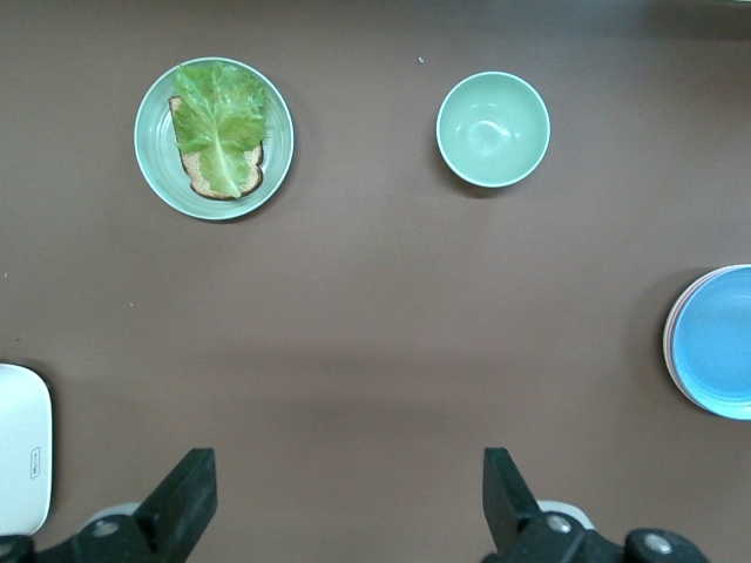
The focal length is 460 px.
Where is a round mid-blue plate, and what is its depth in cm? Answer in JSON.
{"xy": [710, 343], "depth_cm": 59.3}
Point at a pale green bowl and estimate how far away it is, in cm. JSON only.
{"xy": [494, 120], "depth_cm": 56.9}
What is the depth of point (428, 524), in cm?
61.5
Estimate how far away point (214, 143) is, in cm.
55.2
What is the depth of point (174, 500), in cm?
12.0
